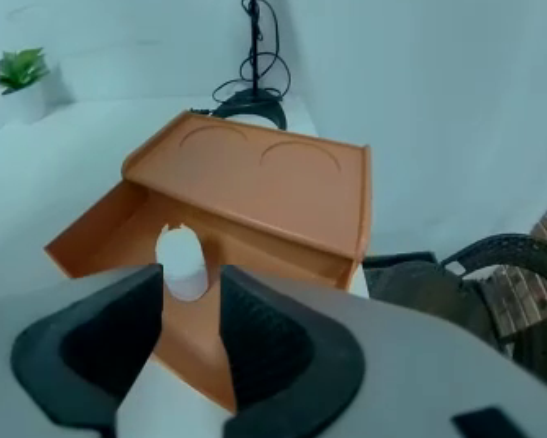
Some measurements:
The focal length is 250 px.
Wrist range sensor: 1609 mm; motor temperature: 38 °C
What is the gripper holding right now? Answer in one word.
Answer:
Nothing
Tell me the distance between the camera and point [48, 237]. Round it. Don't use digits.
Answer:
twenty-five centimetres
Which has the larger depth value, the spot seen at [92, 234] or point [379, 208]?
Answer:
point [379, 208]
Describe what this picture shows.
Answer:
A dark two-fingered gripper reaches toward an open orange-brown box with a small white cylindrical object inside, on a white table with a potted plant and a black stand with cables behind it.
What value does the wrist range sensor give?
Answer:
1609 mm
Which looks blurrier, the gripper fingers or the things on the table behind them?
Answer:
The gripper fingers look blurrier than the things behind them.
